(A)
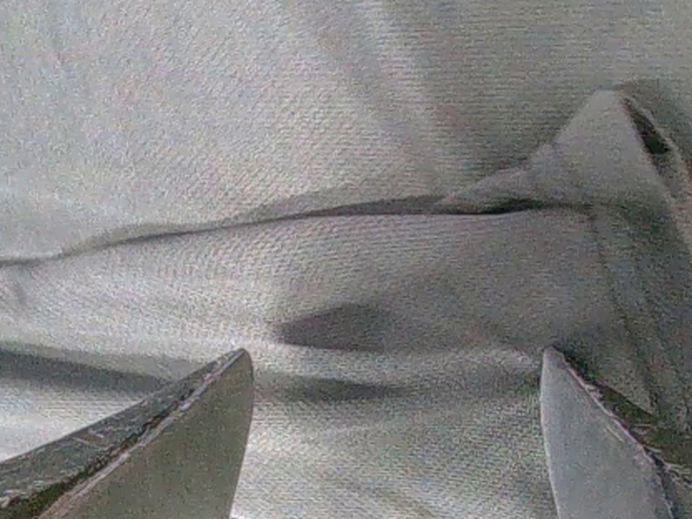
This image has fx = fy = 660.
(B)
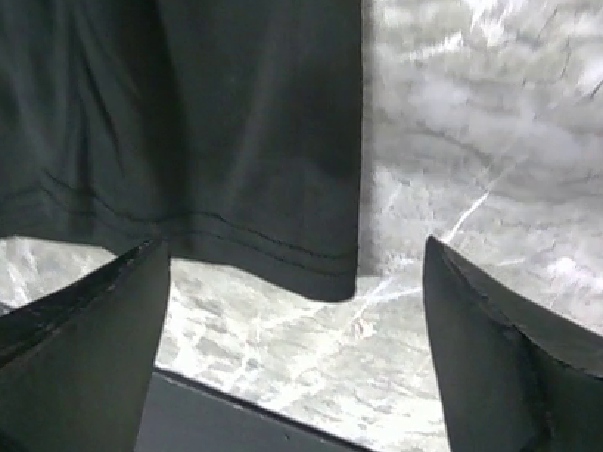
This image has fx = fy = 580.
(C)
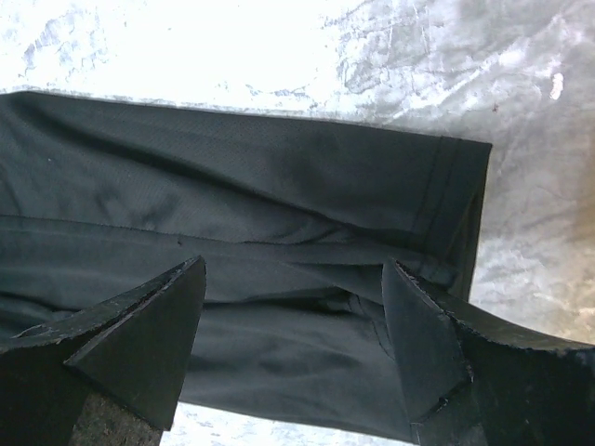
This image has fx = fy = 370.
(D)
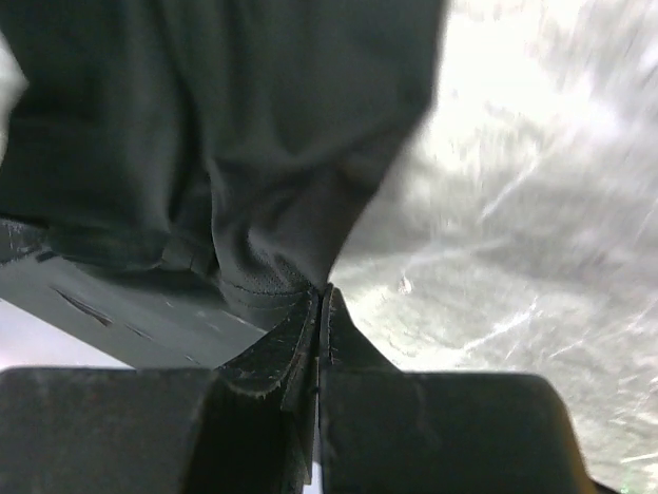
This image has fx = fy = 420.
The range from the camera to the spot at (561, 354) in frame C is 1.7 inches.
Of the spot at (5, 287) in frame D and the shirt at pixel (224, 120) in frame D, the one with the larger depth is the spot at (5, 287) in frame D.
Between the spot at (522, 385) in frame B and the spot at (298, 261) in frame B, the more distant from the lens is the spot at (298, 261) in frame B.
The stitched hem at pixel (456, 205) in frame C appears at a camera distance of 6.1 inches.
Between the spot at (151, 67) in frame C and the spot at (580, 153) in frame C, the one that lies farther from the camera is the spot at (151, 67) in frame C.
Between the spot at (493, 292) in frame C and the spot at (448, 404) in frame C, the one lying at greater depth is the spot at (493, 292) in frame C.
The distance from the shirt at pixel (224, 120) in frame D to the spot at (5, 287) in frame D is 11.9 inches.
